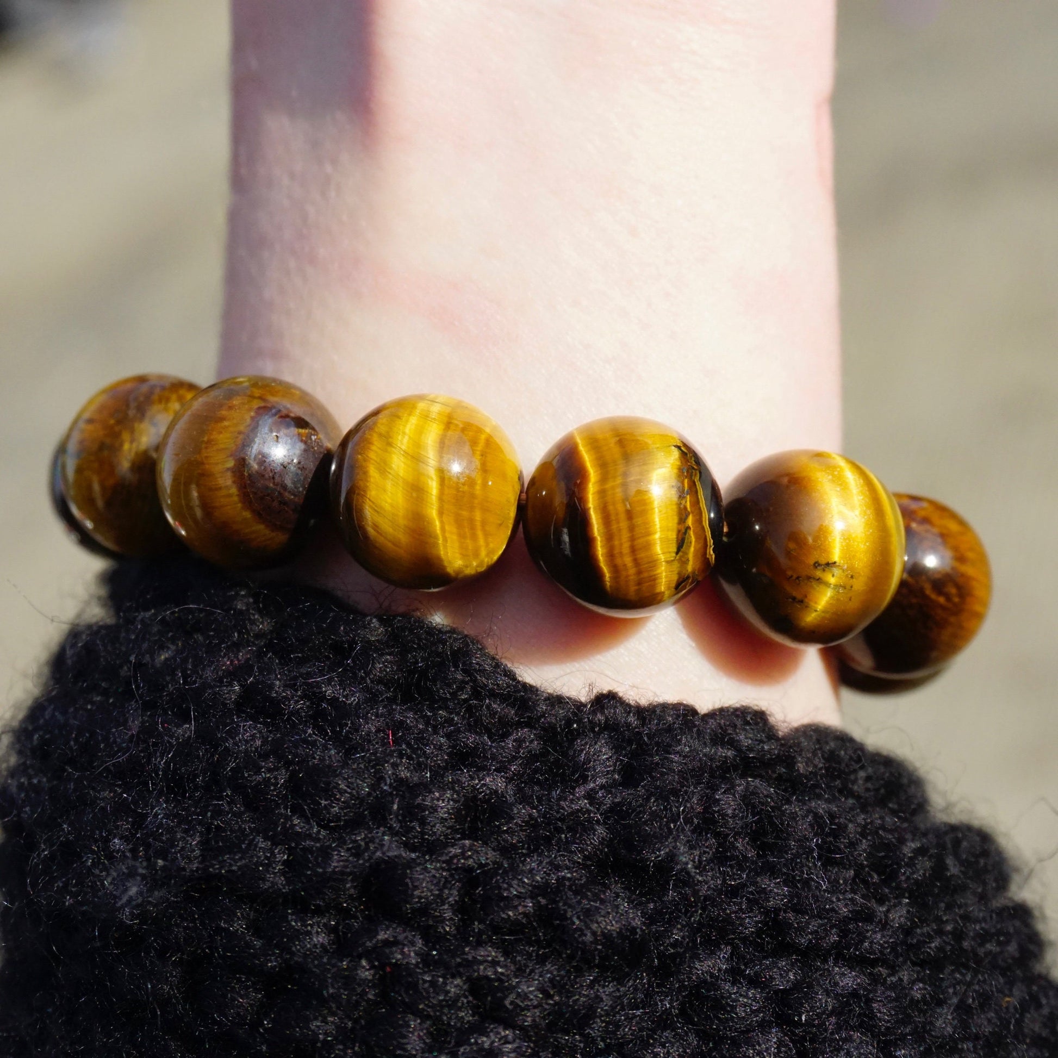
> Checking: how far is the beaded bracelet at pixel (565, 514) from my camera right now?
~13.4cm
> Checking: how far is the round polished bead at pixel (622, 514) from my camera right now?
~13.3cm
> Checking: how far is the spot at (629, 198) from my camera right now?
~15.0cm
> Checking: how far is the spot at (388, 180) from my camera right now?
~15.0cm
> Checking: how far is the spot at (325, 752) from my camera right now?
~12.9cm
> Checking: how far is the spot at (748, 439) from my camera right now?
~14.9cm
